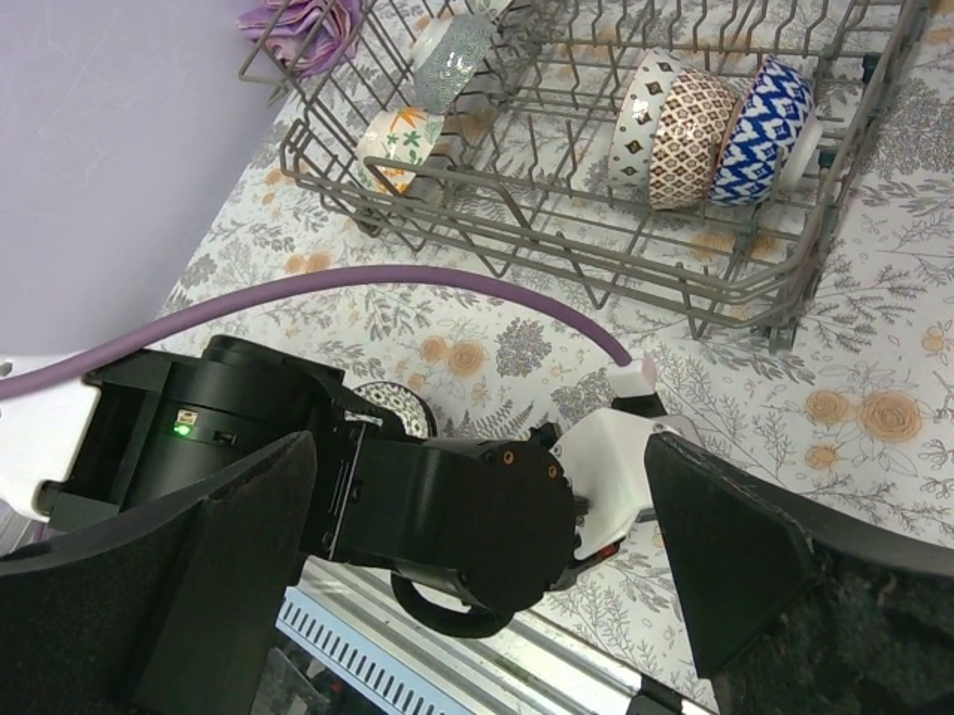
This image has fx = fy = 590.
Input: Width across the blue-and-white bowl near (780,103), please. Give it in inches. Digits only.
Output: 1.8
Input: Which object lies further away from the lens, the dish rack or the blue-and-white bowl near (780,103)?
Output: dish rack
